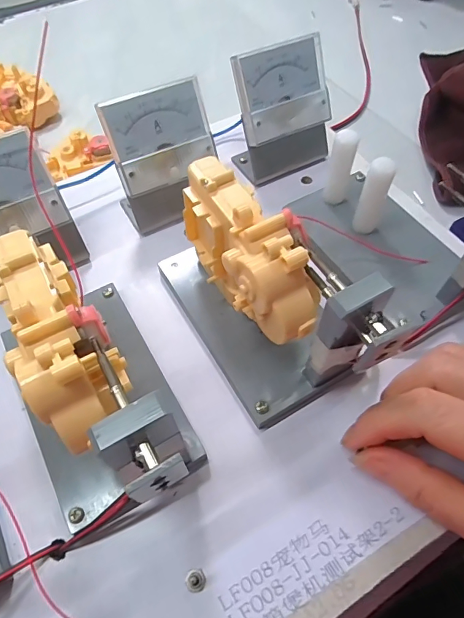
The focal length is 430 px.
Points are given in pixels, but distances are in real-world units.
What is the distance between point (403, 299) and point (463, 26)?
1.707 ft

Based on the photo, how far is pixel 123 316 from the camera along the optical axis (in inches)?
10.04

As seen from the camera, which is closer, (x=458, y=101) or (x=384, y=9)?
(x=458, y=101)

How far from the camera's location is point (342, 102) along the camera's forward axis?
49.7 centimetres

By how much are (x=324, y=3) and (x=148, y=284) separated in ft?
1.860

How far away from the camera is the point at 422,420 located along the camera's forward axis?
0.179 meters

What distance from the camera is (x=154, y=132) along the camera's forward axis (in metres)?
0.266

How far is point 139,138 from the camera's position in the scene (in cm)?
26.4

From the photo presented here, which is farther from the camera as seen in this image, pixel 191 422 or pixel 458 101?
pixel 458 101

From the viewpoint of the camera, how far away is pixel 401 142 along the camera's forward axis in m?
0.453

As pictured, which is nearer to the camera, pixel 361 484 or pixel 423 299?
pixel 361 484

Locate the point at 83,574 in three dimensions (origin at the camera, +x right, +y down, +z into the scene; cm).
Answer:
(-6.6, 11.7, 18.8)

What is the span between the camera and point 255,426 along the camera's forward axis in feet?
0.731

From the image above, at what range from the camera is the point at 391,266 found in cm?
26.4

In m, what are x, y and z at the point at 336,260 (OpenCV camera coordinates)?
(0.066, -0.030, 0.269)

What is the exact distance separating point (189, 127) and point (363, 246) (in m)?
0.134

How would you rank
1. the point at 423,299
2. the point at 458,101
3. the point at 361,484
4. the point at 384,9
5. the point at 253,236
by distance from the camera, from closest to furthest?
the point at 253,236
the point at 361,484
the point at 423,299
the point at 458,101
the point at 384,9

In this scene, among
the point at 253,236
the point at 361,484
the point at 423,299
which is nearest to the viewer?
the point at 253,236

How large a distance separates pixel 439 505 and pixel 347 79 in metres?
0.493

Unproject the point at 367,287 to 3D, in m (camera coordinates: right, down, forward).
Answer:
(0.055, -0.009, 0.173)

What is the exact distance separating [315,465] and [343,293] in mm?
92

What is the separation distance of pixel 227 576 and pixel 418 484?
94mm

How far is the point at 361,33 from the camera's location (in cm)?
56.8
